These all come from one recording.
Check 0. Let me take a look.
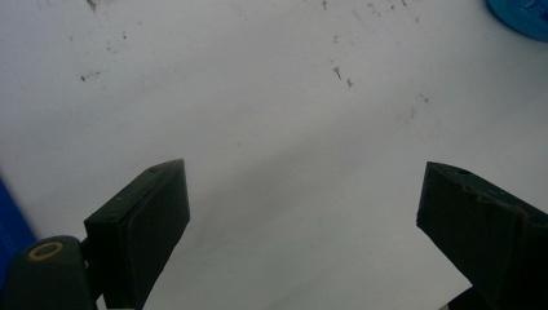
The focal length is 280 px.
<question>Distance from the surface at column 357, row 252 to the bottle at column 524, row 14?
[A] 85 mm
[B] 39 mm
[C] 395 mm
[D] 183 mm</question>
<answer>D</answer>
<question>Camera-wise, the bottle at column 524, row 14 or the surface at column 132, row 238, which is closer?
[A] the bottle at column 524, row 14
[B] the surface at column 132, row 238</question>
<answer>B</answer>
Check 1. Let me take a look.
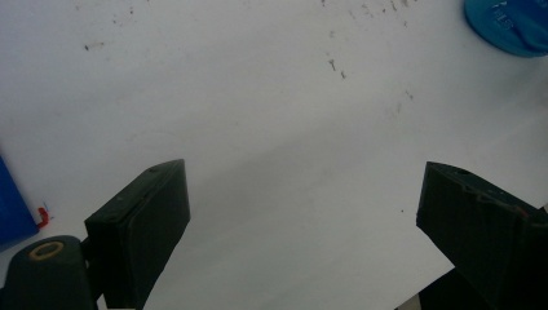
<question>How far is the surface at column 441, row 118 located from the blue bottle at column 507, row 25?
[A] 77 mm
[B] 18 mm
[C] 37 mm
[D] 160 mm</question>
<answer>A</answer>
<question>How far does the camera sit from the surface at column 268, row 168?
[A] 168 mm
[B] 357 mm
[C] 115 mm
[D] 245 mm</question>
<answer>A</answer>
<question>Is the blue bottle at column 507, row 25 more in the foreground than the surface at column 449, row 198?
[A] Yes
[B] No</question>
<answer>B</answer>
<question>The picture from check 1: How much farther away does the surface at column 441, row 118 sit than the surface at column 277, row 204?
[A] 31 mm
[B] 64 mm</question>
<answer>A</answer>
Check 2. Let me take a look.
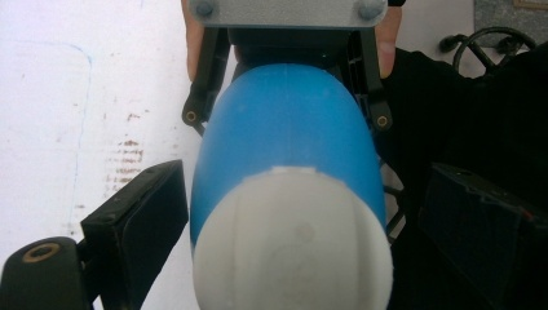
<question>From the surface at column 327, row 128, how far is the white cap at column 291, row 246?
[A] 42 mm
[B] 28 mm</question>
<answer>B</answer>
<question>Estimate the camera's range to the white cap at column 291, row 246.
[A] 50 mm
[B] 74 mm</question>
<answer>A</answer>
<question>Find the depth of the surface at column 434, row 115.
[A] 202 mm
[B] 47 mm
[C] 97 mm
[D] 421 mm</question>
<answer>D</answer>
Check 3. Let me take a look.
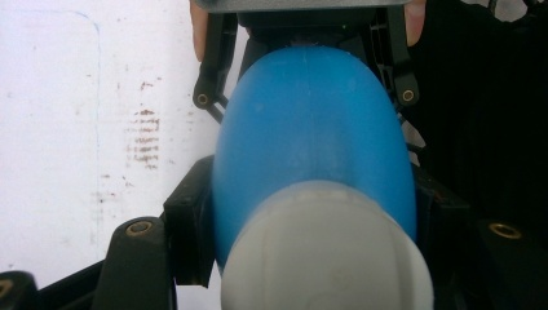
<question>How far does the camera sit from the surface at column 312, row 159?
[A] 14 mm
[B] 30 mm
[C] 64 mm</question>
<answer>C</answer>
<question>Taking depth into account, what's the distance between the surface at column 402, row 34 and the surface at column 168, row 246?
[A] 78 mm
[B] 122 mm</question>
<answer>B</answer>
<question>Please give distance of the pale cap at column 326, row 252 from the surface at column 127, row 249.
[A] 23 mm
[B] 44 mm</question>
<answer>B</answer>
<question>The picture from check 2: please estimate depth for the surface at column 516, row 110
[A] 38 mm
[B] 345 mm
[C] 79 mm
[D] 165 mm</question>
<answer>B</answer>
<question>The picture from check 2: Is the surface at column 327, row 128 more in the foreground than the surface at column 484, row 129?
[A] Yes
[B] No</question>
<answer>A</answer>
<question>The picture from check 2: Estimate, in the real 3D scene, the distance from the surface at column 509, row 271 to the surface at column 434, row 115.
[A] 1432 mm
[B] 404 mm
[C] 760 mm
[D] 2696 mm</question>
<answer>B</answer>
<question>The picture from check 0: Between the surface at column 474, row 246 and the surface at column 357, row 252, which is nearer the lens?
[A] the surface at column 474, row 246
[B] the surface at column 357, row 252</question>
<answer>A</answer>
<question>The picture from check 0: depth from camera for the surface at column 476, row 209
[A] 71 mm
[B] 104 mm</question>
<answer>A</answer>
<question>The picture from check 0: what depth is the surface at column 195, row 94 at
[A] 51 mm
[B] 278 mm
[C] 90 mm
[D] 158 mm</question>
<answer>D</answer>
